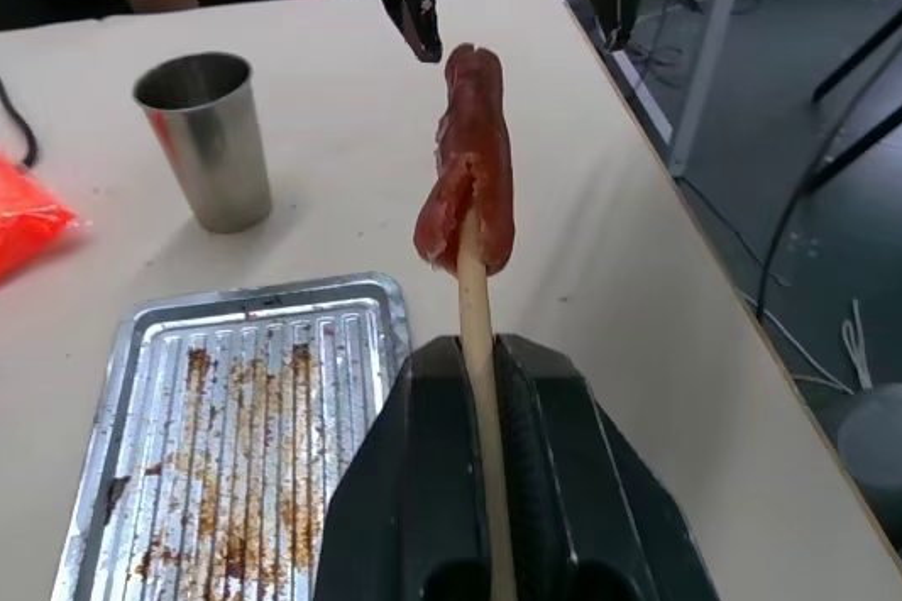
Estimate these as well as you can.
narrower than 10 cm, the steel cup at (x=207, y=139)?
yes
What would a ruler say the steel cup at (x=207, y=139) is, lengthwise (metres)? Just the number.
0.096
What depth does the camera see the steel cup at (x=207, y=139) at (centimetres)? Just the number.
32.8
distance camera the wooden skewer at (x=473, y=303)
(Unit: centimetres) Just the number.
10.0
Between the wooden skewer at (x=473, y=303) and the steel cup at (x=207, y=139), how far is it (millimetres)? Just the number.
270
